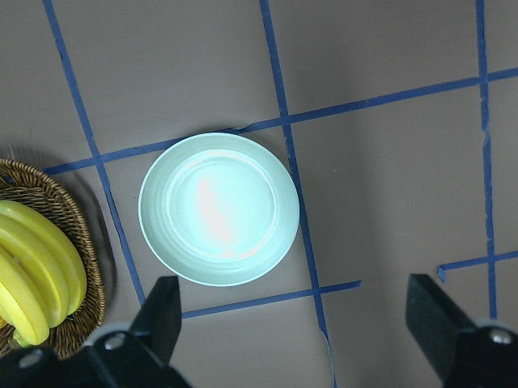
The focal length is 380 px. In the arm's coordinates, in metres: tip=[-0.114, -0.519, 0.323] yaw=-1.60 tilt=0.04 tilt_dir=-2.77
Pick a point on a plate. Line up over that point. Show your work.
Plate: at (218, 200)
Going straight down, the gripper lands at: (276, 164)
Error right in the picture ≈ -0.074 m
Error up in the picture ≈ -0.047 m
Picture right, in the arm's axes = (cos(yaw), sin(yaw)) = (cos(-1.60), sin(-1.60)) = (-0.029, -1.000)
Picture up, in the arm's axes = (-sin(yaw), cos(yaw)) = (1.000, -0.029)
Move = error right * picture right + error up * picture up = -0.074 * (-0.029, -1.000) + (-0.047) * (1.000, -0.029) = (-0.045, 0.075) m
New position = tip + move = (-0.114, -0.519) + (-0.045, 0.075) = (-0.159, -0.444) m
Length of the move = sqrt((-0.045)^2 + 0.075^2) = 0.087 m
Already lined up (within 0.02 m)? 0.087 >= 0.02, so no
